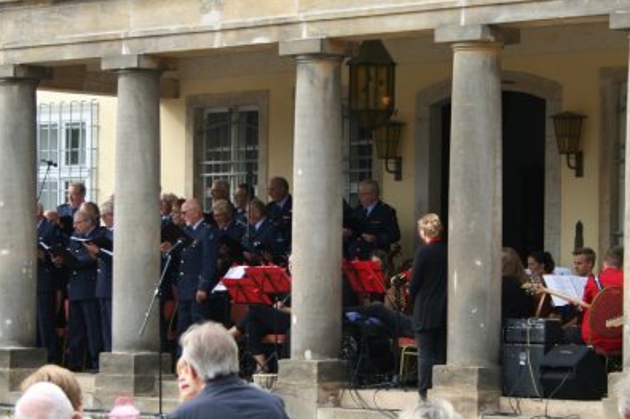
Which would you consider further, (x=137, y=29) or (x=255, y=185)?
(x=255, y=185)

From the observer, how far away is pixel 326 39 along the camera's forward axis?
1832cm

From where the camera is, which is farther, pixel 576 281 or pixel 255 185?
pixel 255 185

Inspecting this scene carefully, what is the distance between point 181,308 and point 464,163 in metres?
4.31

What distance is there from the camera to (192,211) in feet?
67.1

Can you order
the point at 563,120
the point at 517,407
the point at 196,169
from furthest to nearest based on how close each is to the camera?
the point at 196,169 > the point at 563,120 > the point at 517,407

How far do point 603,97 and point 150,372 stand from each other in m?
5.23

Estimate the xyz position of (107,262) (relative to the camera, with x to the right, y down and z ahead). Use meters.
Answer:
(-2.10, 0.53, 21.02)

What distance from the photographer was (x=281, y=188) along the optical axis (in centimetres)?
2107

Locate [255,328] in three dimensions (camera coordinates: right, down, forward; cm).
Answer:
(-56, 113, 1956)

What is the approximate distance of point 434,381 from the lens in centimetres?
1741

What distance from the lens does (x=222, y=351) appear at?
872 cm

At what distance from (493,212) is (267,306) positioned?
10.1 feet

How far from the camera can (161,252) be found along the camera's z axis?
20963 mm

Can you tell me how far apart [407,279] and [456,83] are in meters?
2.85

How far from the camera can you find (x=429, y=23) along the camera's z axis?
690 inches

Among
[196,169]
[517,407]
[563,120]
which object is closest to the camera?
[517,407]

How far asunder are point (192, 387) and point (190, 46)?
10.6 metres

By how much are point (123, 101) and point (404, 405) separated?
4.18 metres

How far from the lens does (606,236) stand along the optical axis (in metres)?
20.5

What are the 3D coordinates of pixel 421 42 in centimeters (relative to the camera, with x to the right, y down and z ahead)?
(110, -172, 2134)

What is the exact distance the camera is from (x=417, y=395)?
59.2 ft

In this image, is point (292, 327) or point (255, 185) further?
point (255, 185)
